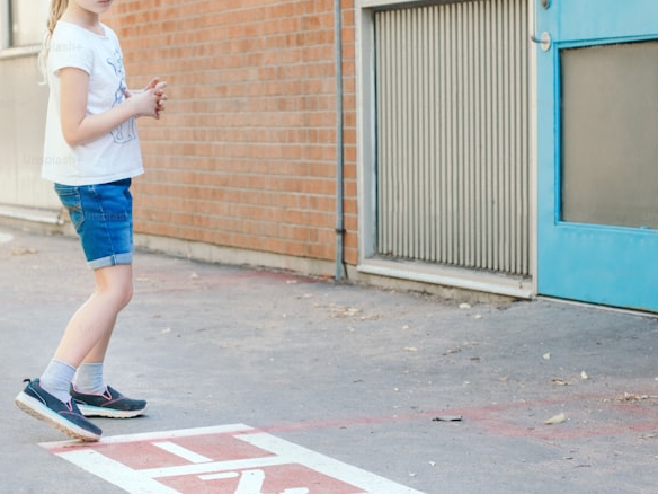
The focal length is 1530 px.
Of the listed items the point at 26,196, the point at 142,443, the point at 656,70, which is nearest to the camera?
the point at 142,443

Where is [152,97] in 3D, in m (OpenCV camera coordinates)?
(-0.64, -0.54, 5.49)

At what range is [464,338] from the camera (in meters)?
7.55

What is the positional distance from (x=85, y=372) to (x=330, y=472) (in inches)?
51.6

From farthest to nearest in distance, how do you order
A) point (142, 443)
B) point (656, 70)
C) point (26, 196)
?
point (26, 196), point (656, 70), point (142, 443)

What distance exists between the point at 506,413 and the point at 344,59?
14.5 feet

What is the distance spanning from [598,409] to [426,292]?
329cm

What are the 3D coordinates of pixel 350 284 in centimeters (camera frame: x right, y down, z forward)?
(14, 24, 989)

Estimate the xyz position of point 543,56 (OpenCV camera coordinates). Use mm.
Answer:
(1129, -1000, 8081)

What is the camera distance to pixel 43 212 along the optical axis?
15185 millimetres

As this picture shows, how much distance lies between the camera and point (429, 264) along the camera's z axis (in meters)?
9.25

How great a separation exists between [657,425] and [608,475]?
772mm

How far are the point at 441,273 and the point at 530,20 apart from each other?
65.0 inches

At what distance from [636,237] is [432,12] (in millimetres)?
2320

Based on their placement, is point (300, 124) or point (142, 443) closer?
point (142, 443)

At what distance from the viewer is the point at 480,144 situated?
876cm

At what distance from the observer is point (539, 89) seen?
8121 millimetres

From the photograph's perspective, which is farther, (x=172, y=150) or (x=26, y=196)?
(x=26, y=196)

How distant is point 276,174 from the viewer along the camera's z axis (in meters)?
10.7

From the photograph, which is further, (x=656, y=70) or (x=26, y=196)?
(x=26, y=196)

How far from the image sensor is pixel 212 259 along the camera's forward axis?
1169 cm

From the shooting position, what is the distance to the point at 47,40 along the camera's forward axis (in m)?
5.71

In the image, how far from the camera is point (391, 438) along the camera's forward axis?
5.51 m
